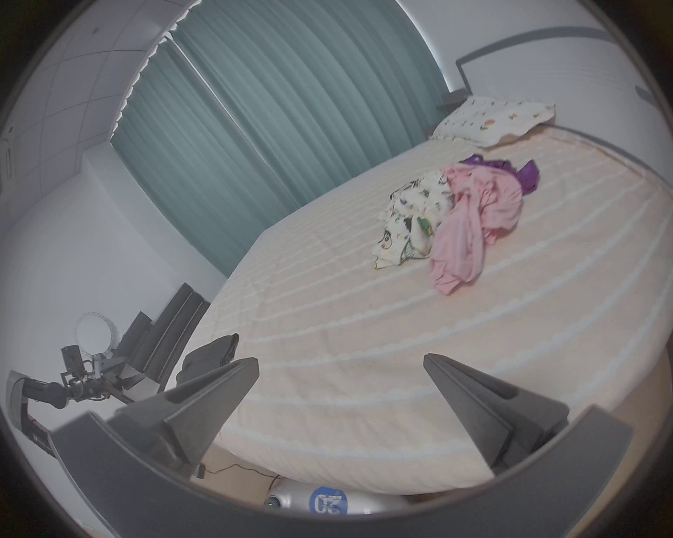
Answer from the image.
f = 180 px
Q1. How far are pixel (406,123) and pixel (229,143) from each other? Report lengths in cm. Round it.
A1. 160 centimetres

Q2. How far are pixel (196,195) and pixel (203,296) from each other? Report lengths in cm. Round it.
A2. 130 centimetres

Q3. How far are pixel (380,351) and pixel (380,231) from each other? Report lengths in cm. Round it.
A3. 35 centimetres

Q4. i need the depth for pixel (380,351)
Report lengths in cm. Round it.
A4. 27 centimetres

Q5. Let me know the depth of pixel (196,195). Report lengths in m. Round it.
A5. 1.69 metres

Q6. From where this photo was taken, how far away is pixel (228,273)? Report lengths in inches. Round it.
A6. 99 inches

